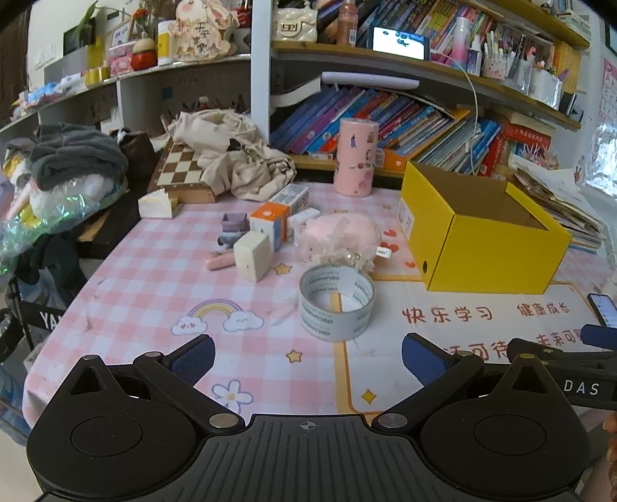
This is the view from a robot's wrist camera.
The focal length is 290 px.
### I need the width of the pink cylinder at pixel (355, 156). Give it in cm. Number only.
8.4

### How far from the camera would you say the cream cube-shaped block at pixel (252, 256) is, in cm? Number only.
34.5

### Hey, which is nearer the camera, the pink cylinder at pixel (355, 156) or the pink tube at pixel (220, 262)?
pink tube

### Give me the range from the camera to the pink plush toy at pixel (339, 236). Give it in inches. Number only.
14.2

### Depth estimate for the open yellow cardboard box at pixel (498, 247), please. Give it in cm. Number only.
32.1

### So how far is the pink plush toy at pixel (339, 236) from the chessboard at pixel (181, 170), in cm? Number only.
38.5

